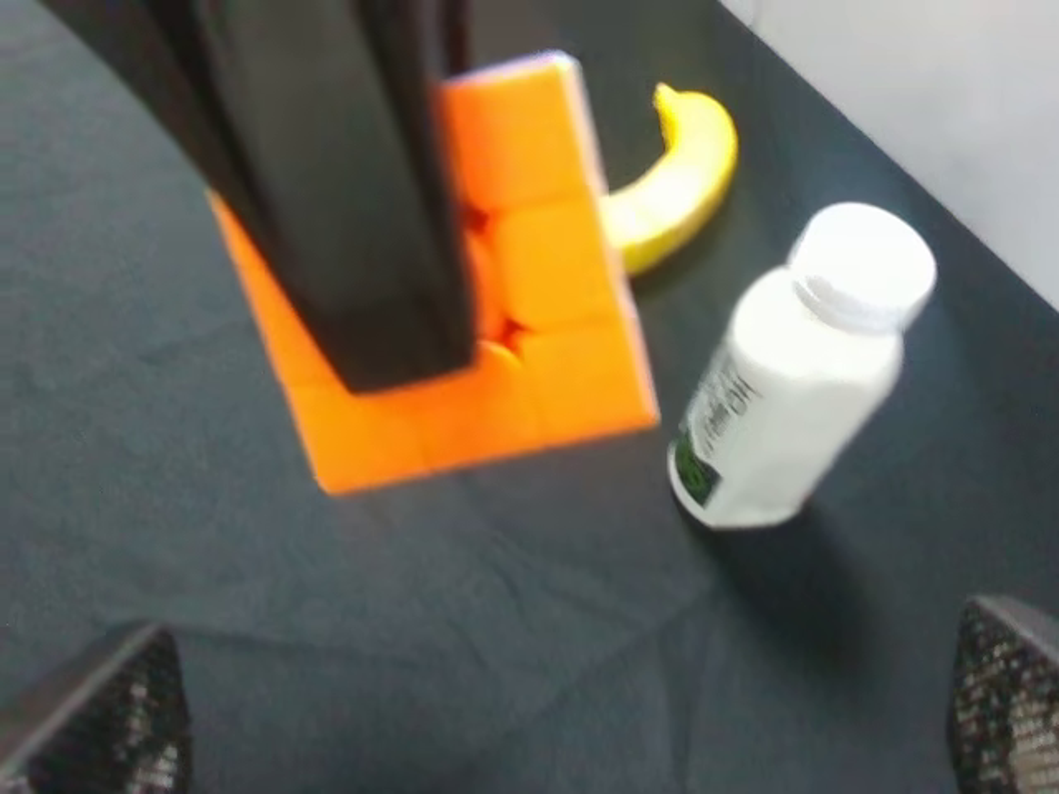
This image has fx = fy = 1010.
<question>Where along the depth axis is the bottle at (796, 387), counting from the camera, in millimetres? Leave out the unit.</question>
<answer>331</answer>
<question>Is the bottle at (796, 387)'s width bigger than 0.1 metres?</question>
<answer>no</answer>
